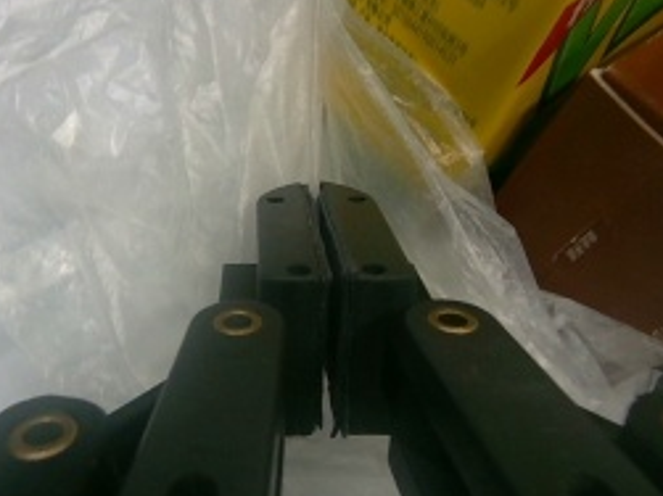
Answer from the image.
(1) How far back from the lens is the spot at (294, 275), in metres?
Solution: 0.079m
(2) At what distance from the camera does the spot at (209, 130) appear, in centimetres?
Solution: 11.2cm
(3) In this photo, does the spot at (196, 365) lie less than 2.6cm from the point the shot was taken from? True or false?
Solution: false
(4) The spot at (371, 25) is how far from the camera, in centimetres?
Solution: 10.2cm
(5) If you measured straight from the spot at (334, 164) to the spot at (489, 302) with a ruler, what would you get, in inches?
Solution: 1.5in
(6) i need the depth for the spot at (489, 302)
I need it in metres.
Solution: 0.102m
